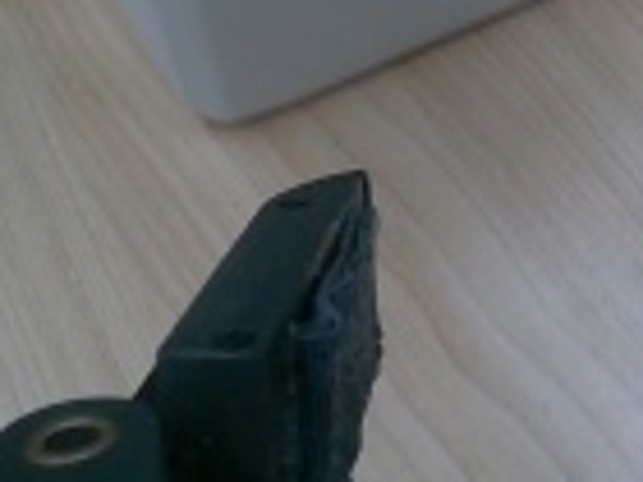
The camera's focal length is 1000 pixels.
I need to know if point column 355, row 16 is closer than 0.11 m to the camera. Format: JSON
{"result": false}
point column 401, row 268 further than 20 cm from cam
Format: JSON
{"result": true}
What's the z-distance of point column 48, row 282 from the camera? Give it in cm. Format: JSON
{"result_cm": 26.1}
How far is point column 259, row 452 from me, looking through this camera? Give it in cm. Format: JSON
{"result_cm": 7.2}
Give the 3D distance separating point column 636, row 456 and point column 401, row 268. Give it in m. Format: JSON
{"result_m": 0.075}
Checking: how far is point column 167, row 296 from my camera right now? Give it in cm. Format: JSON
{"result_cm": 25.8}
